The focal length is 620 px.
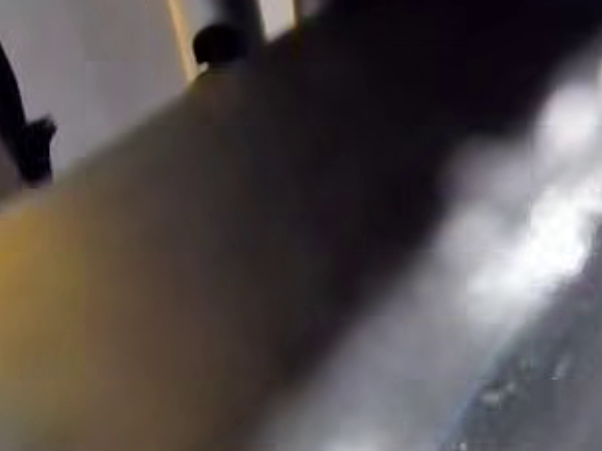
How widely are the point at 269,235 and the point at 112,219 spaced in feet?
0.045

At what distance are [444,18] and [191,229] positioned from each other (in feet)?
0.103

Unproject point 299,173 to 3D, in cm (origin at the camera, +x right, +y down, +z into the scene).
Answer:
(0.0, -0.4, 5.5)

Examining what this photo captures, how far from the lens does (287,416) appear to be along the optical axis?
1.72 inches

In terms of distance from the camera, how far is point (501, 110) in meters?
0.055

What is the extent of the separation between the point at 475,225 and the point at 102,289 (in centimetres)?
3.1

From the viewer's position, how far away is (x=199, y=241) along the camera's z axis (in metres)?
0.052

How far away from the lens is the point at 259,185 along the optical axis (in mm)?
55

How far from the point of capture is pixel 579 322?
129 mm

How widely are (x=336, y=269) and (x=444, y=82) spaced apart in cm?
2.1

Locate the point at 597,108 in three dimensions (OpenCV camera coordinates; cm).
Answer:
(2.7, -1.1, 5.6)

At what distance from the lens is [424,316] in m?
0.050

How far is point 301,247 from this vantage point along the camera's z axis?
51 millimetres

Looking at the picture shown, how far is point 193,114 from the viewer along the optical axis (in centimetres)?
5.9

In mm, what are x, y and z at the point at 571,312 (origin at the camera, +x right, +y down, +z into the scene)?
(57, 18, 125)

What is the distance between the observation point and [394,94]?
0.058 m
